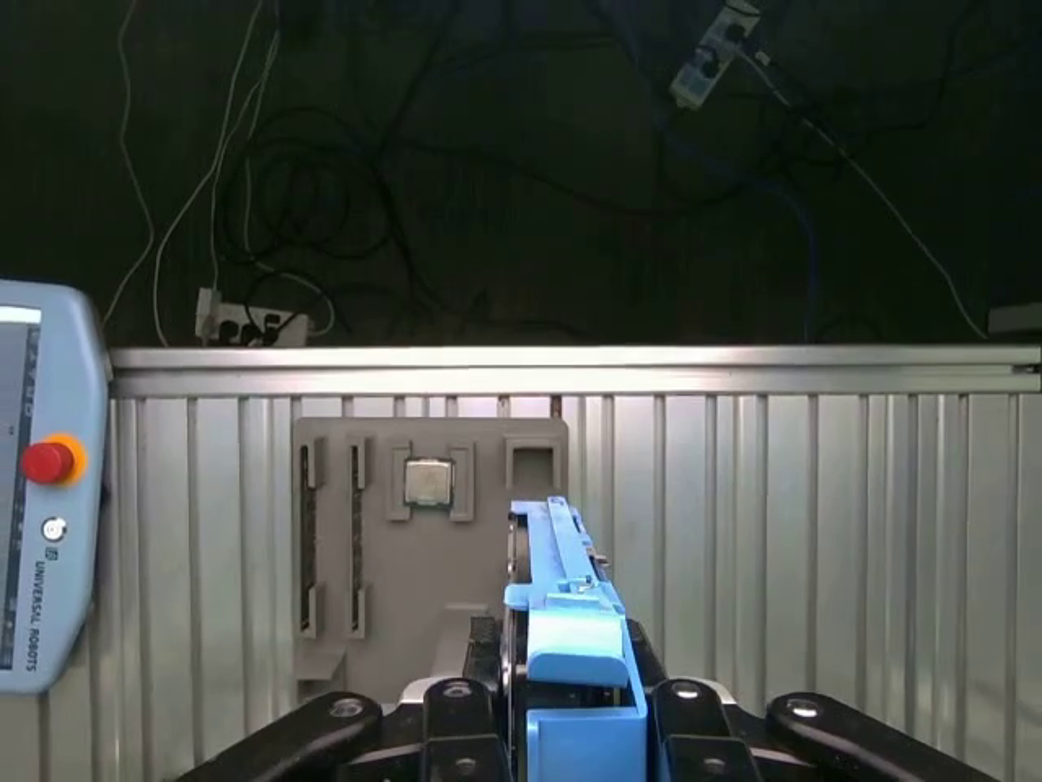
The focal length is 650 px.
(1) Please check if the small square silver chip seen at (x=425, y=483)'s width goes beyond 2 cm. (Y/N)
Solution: Y
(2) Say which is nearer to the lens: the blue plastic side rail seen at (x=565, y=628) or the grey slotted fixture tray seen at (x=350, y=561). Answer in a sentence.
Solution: Out of the blue plastic side rail seen at (x=565, y=628) and the grey slotted fixture tray seen at (x=350, y=561), closest to the camera is the blue plastic side rail.
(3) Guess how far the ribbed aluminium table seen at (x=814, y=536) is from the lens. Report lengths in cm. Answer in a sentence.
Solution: The camera sees the ribbed aluminium table seen at (x=814, y=536) at a depth of 50.0 cm.
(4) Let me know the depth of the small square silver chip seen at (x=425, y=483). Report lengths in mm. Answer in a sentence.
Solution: Along the camera's viewing axis, the small square silver chip seen at (x=425, y=483) is 473 mm out.
